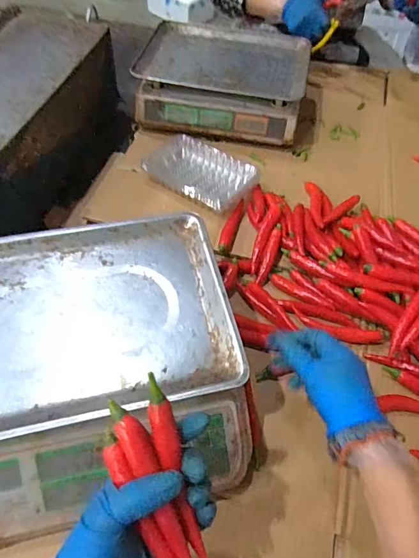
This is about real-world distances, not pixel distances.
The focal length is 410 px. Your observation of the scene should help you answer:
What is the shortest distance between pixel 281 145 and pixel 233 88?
141mm

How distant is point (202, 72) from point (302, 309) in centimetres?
51.8

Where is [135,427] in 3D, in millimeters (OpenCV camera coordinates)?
(-54, 108, 298)

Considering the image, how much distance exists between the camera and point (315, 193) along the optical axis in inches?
27.37

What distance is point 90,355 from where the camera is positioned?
0.433 m

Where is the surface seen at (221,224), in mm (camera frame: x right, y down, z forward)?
(19, -89, 671)

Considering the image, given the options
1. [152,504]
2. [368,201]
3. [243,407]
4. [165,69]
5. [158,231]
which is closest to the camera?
[152,504]

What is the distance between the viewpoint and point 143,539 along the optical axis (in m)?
0.286

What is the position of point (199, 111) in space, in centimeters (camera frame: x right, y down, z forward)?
(-1.9, -32.3, 79.1)

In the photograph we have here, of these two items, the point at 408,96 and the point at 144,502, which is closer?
the point at 144,502

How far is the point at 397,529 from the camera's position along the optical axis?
33.0 cm

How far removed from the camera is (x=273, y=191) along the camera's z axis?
0.738 metres

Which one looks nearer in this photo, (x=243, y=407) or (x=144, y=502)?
(x=144, y=502)

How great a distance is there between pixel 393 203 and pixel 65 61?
0.604 m

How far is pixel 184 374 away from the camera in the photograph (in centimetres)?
42.7

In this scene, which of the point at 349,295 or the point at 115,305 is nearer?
the point at 115,305

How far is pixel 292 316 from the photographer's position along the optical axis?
57.5 cm

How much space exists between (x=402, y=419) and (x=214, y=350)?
0.265 m

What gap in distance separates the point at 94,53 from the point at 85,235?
1.303ft

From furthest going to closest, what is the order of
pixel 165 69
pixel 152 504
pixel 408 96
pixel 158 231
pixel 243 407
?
pixel 408 96, pixel 165 69, pixel 158 231, pixel 243 407, pixel 152 504

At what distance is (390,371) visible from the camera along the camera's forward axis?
0.537 metres

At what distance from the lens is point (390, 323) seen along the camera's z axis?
55.5cm

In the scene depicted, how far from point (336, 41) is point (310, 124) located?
1.030 ft
